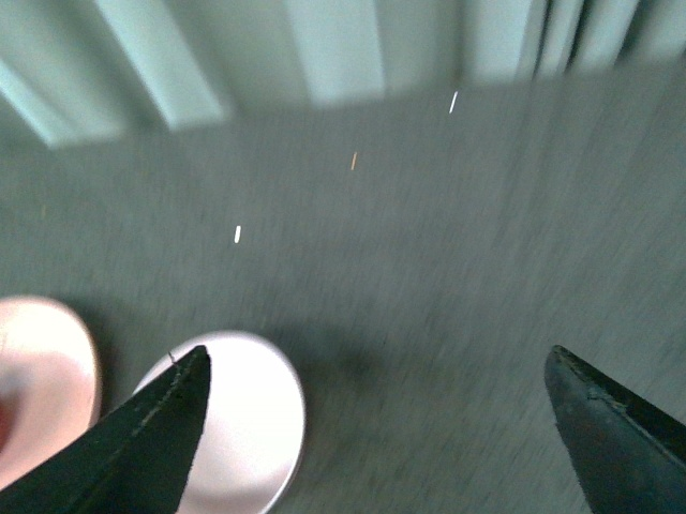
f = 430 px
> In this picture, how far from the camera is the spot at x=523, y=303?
0.311 metres
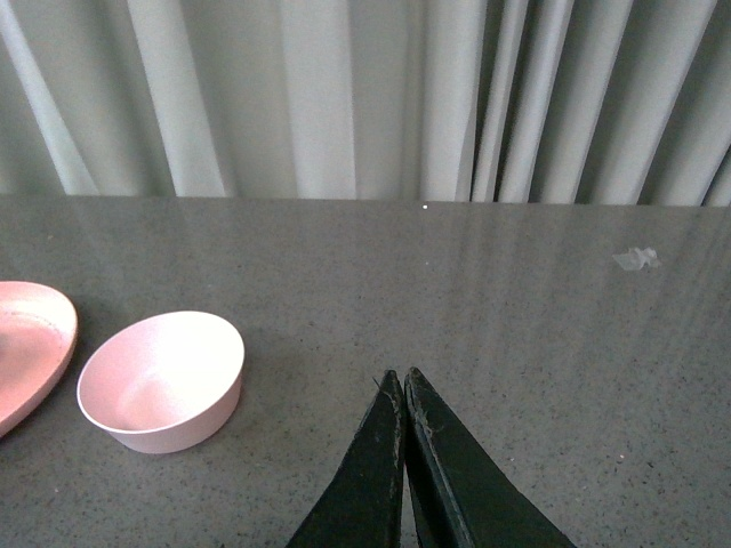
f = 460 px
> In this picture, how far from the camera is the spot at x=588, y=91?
0.555 metres
